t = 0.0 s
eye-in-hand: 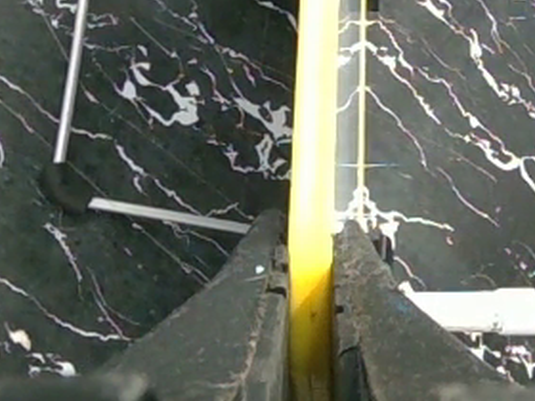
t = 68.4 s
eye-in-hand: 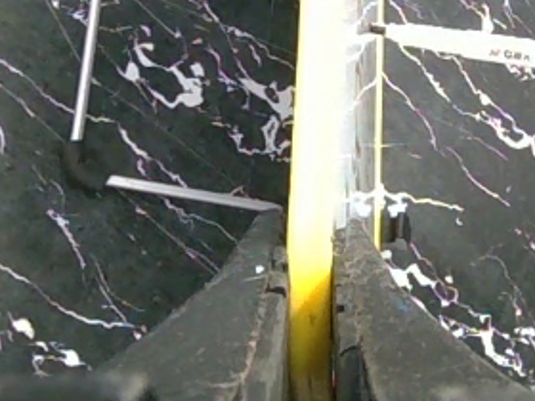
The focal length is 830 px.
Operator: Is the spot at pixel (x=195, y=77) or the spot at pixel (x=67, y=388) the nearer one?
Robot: the spot at pixel (x=67, y=388)
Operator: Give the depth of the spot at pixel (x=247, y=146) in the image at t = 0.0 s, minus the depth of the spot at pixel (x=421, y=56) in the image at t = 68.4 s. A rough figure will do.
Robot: -64 millimetres
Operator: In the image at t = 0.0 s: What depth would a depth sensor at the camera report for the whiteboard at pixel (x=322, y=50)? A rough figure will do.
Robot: approximately 127 millimetres
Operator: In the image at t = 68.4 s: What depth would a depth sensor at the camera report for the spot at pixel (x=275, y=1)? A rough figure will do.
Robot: approximately 437 millimetres
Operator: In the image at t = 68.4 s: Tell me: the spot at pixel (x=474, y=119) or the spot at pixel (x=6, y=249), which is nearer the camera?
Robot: the spot at pixel (x=6, y=249)
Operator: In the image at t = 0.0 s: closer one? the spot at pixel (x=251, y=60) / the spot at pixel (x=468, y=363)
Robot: the spot at pixel (x=468, y=363)
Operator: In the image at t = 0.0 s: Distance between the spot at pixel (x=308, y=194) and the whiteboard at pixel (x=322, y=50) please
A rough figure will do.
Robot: approximately 23 millimetres
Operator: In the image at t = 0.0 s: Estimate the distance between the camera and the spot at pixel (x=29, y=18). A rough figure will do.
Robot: approximately 377 millimetres
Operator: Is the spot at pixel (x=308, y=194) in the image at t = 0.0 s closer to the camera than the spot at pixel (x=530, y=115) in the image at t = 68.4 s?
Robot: yes
